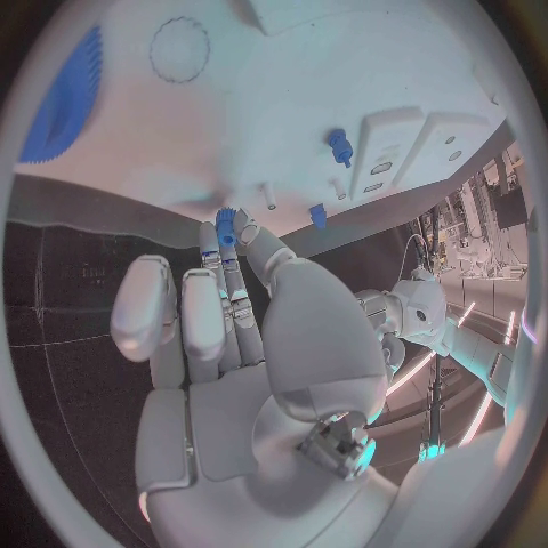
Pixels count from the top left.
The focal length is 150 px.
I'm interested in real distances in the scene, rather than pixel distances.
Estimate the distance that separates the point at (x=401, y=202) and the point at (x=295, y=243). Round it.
Roughly 10 inches
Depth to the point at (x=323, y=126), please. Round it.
Roughly 3 inches
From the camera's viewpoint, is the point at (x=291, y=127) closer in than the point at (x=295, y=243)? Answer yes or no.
Yes
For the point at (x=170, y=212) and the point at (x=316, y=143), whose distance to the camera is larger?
The point at (x=170, y=212)
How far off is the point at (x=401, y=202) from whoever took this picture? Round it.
Roughly 9 inches
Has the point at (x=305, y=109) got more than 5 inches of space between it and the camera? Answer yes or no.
No
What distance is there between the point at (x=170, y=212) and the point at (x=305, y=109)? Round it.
Roughly 5 inches
